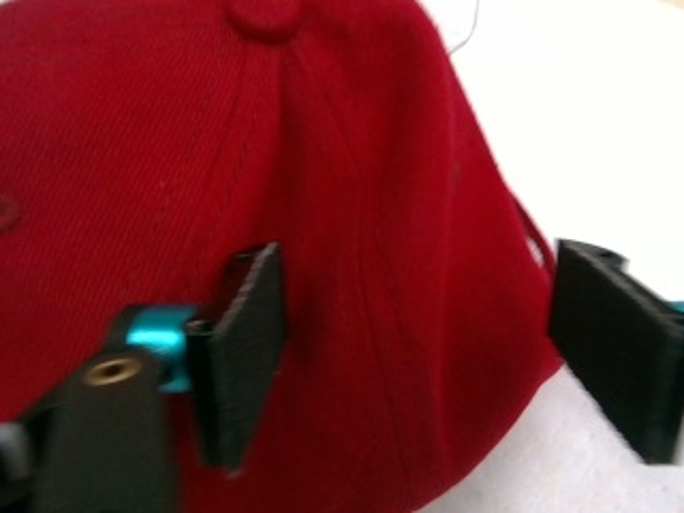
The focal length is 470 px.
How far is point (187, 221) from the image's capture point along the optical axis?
90 millimetres

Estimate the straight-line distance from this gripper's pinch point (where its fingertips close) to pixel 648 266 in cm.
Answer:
11.2

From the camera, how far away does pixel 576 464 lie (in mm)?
132

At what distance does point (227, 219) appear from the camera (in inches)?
3.61

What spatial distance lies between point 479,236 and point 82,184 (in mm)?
87

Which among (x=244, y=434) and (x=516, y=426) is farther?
(x=516, y=426)

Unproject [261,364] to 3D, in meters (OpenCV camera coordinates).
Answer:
(-0.014, 0.019, 0.081)

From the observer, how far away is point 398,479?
9.2cm

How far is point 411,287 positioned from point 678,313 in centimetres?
4.3

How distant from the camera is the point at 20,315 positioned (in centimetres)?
8.7

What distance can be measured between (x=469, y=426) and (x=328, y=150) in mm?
68

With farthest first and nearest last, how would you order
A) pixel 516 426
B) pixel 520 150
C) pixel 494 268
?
pixel 520 150, pixel 516 426, pixel 494 268

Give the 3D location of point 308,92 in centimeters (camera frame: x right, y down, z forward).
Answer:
(-0.7, -3.8, 10.8)

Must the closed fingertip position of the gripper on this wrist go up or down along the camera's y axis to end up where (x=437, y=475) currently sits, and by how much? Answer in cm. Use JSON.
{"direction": "down", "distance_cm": 3.8}

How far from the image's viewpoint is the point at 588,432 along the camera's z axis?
0.446 ft

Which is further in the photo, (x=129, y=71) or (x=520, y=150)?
(x=520, y=150)

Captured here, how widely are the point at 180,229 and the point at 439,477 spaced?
0.235 feet

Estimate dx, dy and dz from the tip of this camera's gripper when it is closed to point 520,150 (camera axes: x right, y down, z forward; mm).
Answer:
(64, -54, 92)

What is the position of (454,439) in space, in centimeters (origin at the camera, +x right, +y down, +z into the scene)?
(2.4, 3.9, 9.8)

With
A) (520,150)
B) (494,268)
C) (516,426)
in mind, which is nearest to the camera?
(494,268)

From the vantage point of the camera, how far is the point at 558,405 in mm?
141

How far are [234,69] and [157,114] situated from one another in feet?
0.066

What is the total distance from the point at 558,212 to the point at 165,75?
0.150 m

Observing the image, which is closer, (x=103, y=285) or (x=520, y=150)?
(x=103, y=285)

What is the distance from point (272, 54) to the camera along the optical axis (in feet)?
0.355

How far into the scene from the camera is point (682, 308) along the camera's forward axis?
7.1 centimetres

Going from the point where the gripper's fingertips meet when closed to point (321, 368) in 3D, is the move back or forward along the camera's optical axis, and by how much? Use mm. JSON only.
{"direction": "back", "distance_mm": 21}
